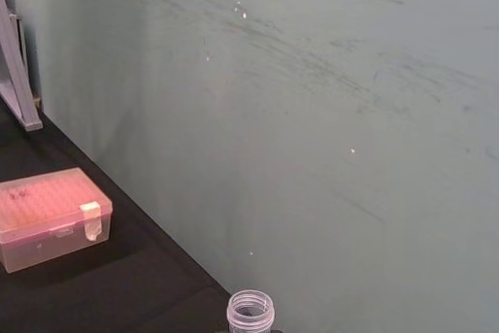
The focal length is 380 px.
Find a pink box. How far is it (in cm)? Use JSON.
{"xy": [36, 218], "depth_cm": 37.5}
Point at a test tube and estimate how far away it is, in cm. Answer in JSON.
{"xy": [249, 306], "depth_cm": 15.1}
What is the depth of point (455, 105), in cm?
53.7
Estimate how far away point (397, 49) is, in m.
0.570
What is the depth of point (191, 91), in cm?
92.0
